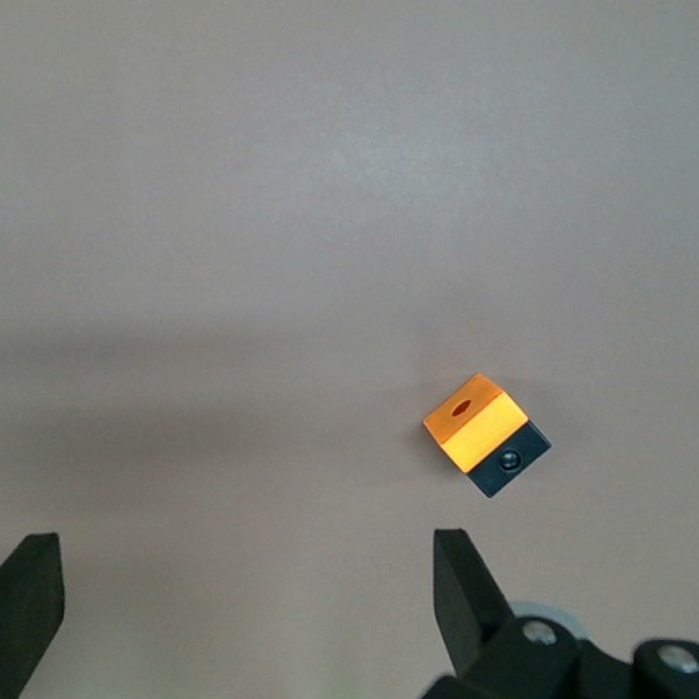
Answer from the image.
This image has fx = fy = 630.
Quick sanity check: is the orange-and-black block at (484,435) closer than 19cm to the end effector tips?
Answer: No.
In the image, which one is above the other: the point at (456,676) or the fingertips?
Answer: The fingertips.
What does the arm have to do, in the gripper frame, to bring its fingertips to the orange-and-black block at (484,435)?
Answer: Right 17.9cm, down 8.9cm and forward 36.2cm.
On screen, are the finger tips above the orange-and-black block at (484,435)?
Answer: No.
